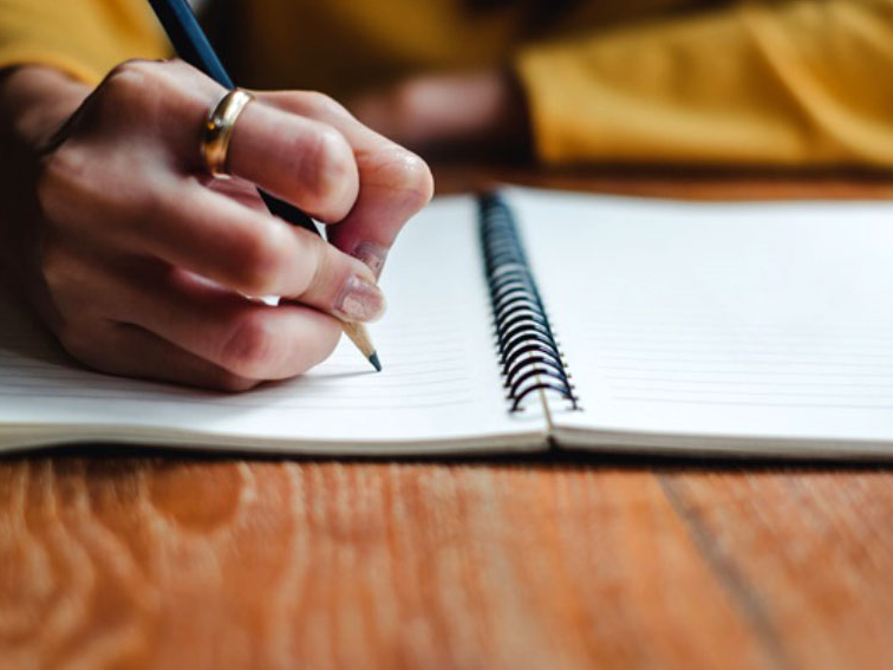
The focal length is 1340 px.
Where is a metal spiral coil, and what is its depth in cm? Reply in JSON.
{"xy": [519, 313], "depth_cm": 33.8}
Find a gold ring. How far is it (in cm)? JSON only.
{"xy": [221, 130], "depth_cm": 28.8}
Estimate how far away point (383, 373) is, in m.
0.322
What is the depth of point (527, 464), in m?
0.297
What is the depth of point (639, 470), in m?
0.296
